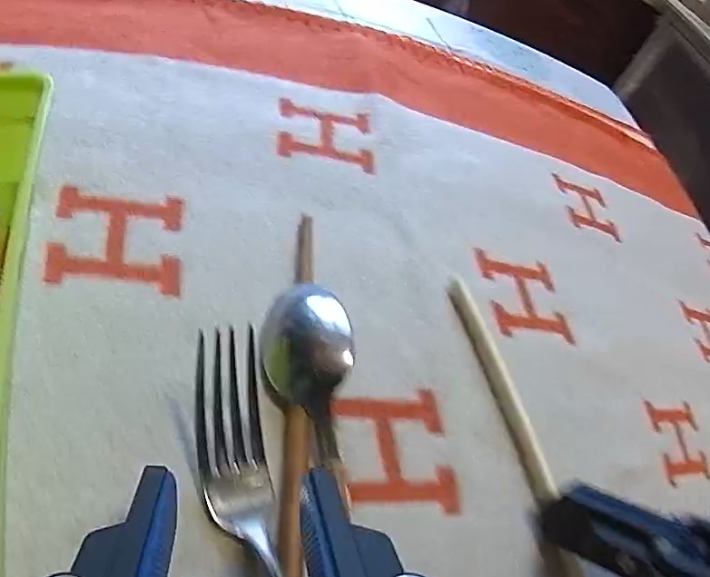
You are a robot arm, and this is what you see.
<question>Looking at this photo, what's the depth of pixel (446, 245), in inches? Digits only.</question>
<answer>9.6</answer>
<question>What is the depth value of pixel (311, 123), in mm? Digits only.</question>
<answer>258</answer>
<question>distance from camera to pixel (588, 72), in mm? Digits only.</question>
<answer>875</answer>
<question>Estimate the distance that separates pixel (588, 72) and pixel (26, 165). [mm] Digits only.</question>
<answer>970</answer>
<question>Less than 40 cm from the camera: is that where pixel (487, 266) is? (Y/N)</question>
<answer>Y</answer>
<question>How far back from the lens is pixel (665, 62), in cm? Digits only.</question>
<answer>76.8</answer>
